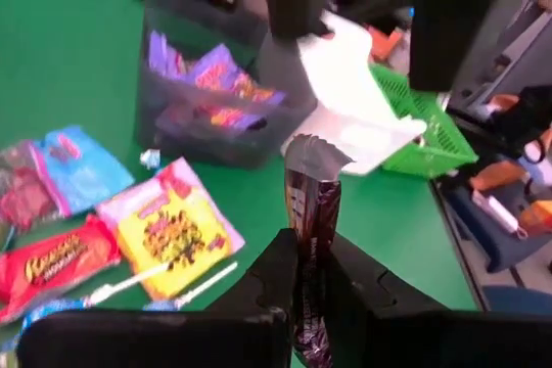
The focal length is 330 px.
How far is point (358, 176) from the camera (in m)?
0.374
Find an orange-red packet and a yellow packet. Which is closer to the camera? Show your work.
Orange-red packet: at (48, 268), depth ≈ 17.7 cm
Yellow packet: at (170, 220), depth ≈ 22.7 cm
Comparison: 17.7 < 22.7
Closer: orange-red packet
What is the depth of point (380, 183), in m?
0.384
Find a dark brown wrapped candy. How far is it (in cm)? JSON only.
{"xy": [309, 220], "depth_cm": 8.7}
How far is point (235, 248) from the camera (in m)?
0.242
